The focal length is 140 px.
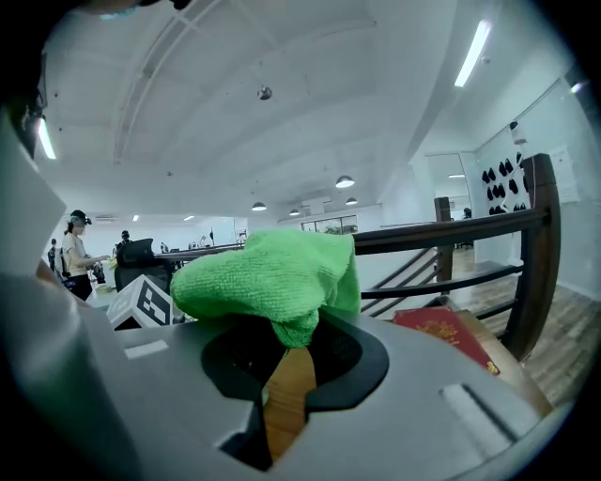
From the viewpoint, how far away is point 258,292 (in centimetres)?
6.4

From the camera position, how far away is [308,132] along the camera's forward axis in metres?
2.901

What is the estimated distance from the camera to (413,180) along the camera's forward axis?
2301mm

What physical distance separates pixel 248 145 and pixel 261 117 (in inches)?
34.37

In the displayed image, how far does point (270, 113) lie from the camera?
225.6 centimetres

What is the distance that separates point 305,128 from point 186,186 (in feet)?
12.964

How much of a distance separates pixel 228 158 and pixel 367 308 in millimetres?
4527

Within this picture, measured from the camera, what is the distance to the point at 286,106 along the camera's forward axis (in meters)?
2.150

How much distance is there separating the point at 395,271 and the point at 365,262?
0.416 m

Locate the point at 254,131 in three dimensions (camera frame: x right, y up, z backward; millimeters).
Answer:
(-1054, 2281, -2669)

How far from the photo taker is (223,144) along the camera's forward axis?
2.780 metres

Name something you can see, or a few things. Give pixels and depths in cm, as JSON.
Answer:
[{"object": "cloth", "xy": [271, 282], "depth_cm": 6.7}]

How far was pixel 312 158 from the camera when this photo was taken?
12.646ft

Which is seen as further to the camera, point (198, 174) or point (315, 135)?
point (198, 174)

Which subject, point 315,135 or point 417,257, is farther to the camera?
point 315,135

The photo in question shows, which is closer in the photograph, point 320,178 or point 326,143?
point 326,143

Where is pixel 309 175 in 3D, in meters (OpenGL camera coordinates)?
(0.254, 2.060, -4.723)

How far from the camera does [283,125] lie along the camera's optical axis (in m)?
2.612
